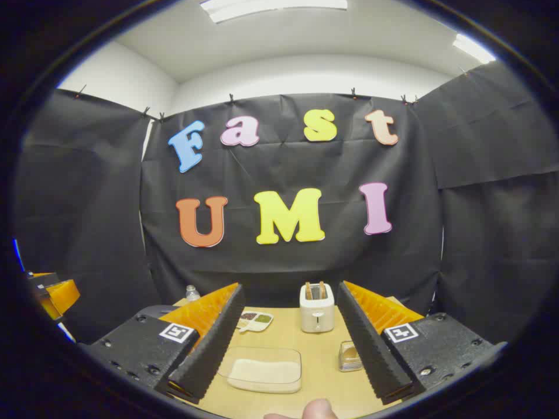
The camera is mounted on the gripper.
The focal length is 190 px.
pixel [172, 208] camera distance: 40.2 inches.
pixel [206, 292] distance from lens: 37.0 inches.
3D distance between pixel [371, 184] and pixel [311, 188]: 13.8 inches.
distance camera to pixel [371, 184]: 37.8 inches.
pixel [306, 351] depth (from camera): 17.9 inches.
